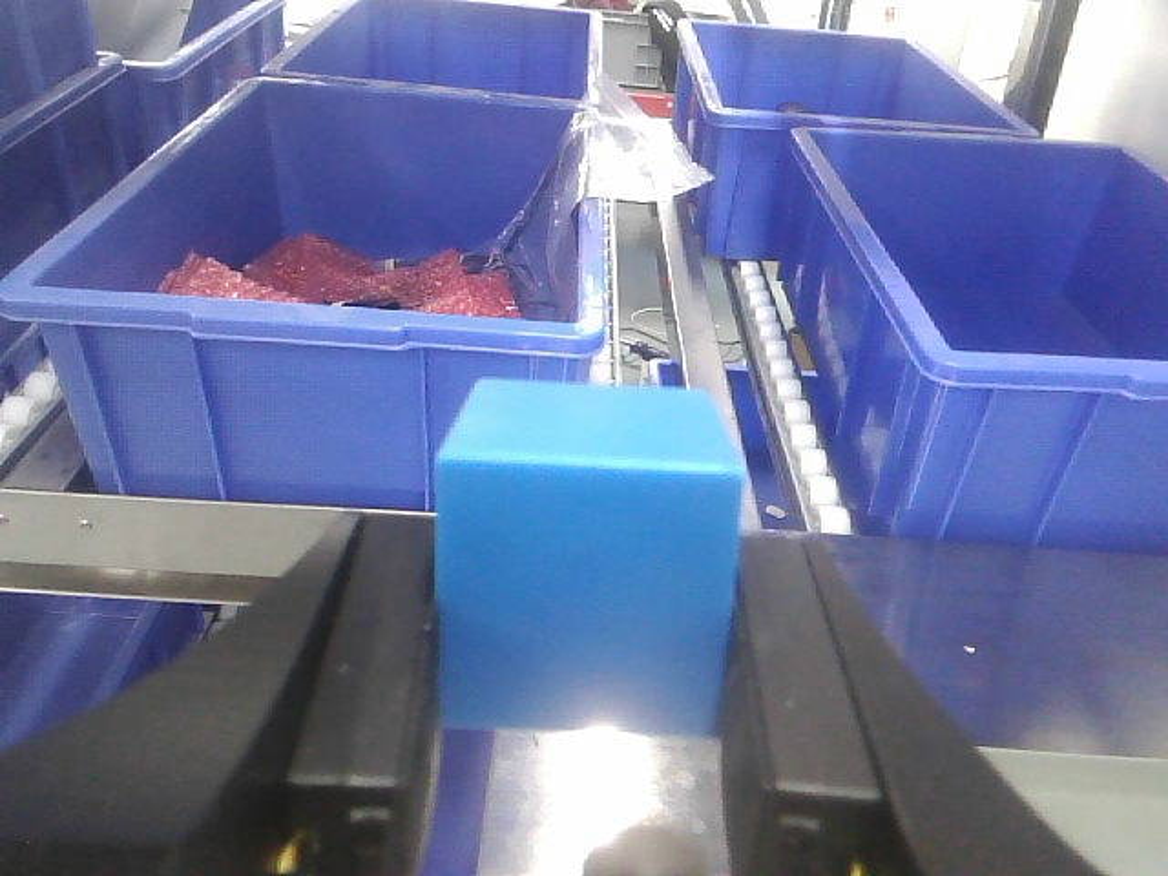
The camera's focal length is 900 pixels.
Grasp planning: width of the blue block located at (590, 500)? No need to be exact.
3 centimeters
